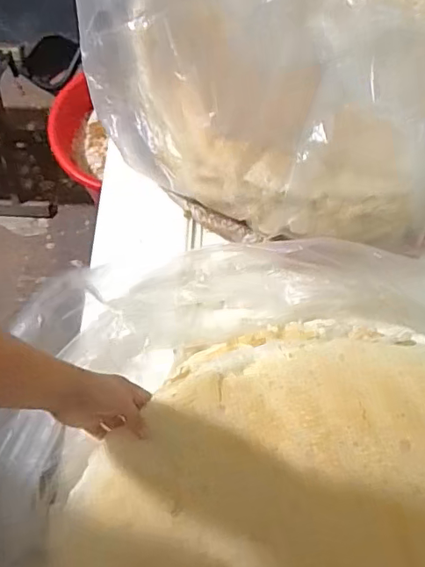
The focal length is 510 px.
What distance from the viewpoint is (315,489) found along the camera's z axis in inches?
20.38

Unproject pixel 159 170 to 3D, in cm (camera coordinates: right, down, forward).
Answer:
(-7.1, -15.4, 70.2)

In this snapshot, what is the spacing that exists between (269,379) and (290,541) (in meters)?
0.163

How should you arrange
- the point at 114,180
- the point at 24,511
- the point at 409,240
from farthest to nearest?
the point at 114,180 → the point at 409,240 → the point at 24,511

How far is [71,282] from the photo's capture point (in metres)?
0.644

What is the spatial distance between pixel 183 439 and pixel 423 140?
0.452 meters

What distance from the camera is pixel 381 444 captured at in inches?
20.17

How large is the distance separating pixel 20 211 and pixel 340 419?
1.029 metres

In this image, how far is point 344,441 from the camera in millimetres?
521

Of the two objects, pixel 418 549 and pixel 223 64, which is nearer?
pixel 418 549

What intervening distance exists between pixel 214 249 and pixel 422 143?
0.964 feet

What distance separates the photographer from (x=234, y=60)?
26.74 inches

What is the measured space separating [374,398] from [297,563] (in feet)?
0.590

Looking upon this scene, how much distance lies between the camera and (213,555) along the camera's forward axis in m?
0.512

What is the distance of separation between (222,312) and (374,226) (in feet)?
0.753

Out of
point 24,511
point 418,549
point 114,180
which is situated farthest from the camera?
point 114,180

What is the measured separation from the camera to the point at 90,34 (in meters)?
0.688

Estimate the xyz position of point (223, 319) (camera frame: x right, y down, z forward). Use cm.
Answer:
(1.6, 4.8, 66.6)

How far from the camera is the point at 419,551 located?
1.586 feet

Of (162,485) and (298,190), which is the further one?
(298,190)

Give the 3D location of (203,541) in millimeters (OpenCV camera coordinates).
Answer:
(-8, 261, 515)

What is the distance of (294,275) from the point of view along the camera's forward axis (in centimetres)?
69.0

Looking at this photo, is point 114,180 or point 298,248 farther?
point 114,180
